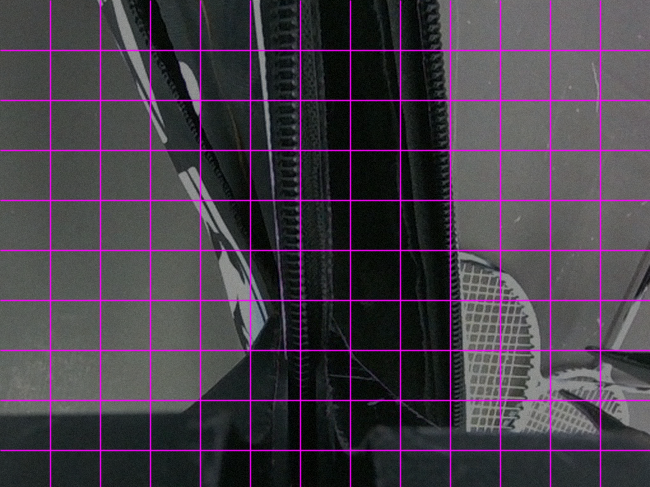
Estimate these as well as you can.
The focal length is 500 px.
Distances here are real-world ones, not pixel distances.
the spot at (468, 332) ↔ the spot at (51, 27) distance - 35.7 centimeters
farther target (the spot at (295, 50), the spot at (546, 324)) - the spot at (546, 324)
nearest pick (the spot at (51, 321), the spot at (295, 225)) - the spot at (295, 225)
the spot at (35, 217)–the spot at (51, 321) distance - 5.9 centimeters
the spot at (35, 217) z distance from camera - 26.0 centimeters
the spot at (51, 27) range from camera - 25.1 centimeters
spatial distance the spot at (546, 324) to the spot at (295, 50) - 43.6 centimeters
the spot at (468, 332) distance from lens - 41.4 centimeters
